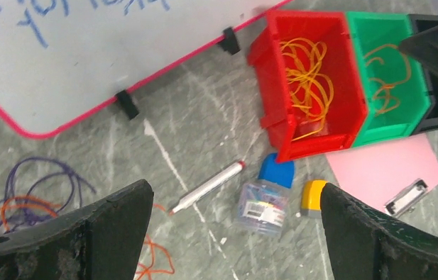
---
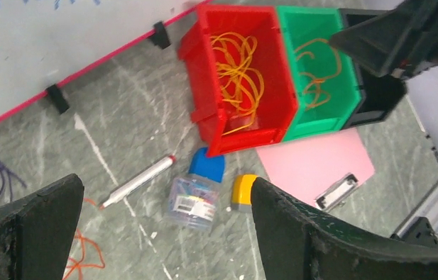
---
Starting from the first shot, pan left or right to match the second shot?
Right

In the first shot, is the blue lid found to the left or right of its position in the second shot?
Right

